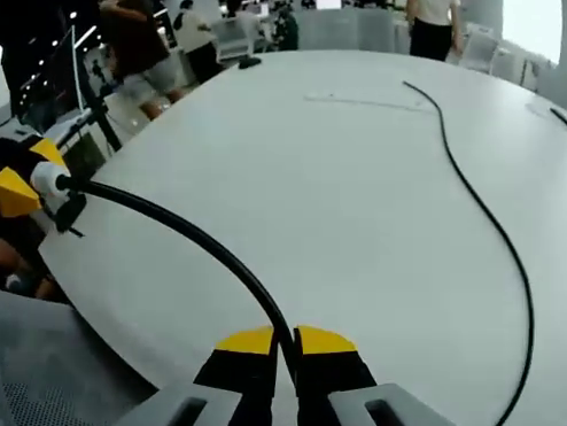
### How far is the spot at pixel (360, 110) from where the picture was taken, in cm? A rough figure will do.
~44 centimetres.

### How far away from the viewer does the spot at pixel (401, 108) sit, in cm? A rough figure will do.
~43 centimetres.

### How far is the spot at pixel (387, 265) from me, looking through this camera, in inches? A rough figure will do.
~9 inches.

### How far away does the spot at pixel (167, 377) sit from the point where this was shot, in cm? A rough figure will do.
~17 centimetres.

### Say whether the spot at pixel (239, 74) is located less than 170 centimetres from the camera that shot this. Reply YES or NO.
YES.

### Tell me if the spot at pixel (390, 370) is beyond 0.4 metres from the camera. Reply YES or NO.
NO.

